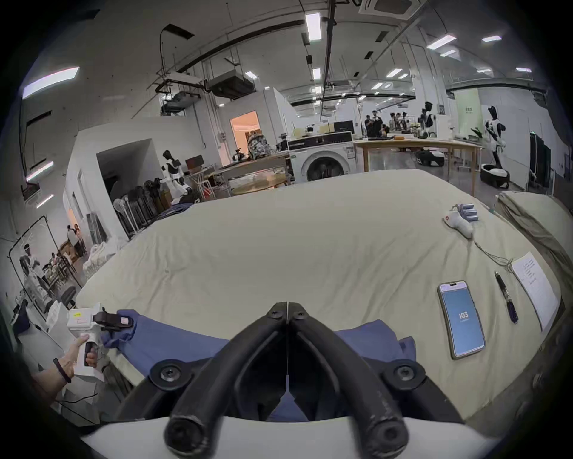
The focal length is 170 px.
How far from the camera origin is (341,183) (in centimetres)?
88.0

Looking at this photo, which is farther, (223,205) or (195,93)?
(195,93)

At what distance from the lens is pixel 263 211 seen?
2.521 ft

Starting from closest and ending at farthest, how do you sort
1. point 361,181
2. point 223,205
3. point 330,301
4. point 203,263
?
1. point 330,301
2. point 203,263
3. point 361,181
4. point 223,205

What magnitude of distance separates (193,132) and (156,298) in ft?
22.472

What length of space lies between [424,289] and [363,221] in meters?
0.297

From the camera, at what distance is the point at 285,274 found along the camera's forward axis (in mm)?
388

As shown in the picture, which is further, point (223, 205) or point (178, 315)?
point (223, 205)

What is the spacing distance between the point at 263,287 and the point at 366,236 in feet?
0.993

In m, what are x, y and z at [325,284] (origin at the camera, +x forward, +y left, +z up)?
(0.337, -0.081, -0.113)

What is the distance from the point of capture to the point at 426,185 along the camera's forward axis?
633 millimetres

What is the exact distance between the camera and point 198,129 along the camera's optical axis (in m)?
5.137

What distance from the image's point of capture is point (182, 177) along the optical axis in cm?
350.2

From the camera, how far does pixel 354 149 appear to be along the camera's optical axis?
4.396 feet

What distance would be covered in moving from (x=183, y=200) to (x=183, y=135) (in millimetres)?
3199

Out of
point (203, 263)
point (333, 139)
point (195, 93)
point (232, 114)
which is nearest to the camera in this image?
point (203, 263)

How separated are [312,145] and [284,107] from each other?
6.225 metres

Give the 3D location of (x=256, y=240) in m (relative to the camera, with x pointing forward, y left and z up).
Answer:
(0.550, 0.097, -0.036)

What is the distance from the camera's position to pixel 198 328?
28.9 cm

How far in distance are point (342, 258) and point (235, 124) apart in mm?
7126

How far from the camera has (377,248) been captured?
0.383 metres

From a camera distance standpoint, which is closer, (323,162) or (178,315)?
(178,315)

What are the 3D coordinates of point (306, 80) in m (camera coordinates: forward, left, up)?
(5.595, -0.909, 6.646)
